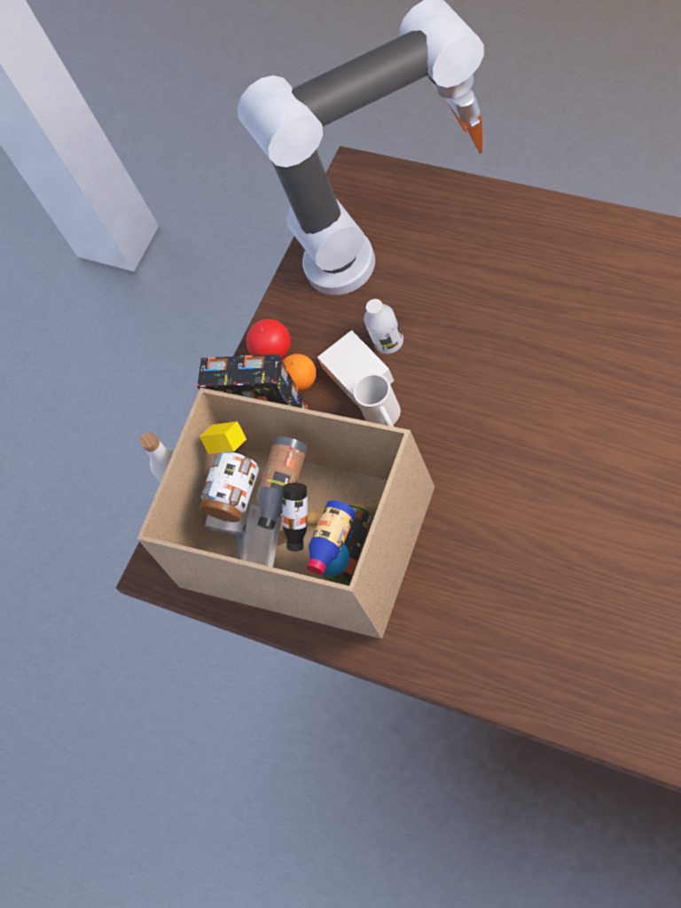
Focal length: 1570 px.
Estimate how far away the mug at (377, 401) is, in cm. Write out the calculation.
Real size ≈ 6.4 cm
Edges: (361, 409), (392, 394)
Apparent size = √((392 − 361)² + (409 − 394)²) = 34 px
Distance = focal length × real size / apparent size = 1570 × 6.4 / 34 = 295.5 cm
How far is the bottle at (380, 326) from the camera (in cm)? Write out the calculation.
Real size ≈ 5.3 cm
Edges: (369, 331), (395, 320)
Apparent size = √((395 − 369)² + (331 − 320)²) = 28 px
Distance = focal length × real size / apparent size = 1570 × 5.3 / 28 = 297.2 cm
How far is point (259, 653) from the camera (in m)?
3.686
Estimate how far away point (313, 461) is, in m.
2.895
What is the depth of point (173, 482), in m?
2.738
